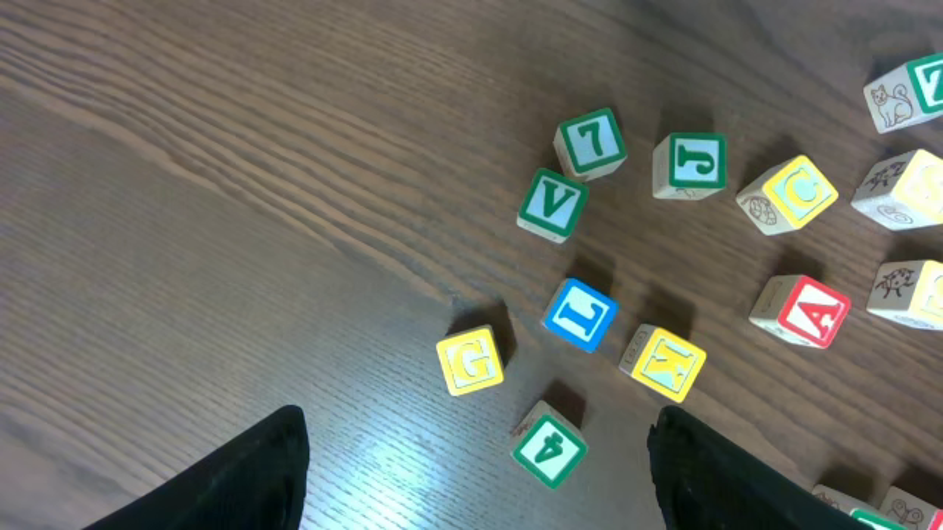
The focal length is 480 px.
**right or left: to end up in the horizontal centre of the frame, which way does the cube located at column 800, row 309 move? Format: JSON**
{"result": "left"}

**Considering the gripper fingers open to 2 cm, is the yellow block located at column 469, row 359 narrow enough to fit between them? Format: JSON**
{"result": false}

**In terms of the image's left and right, which way does the cube located at column 800, row 309 go to reach the yellow block located at column 469, row 359? Format: JSON**
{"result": "left"}

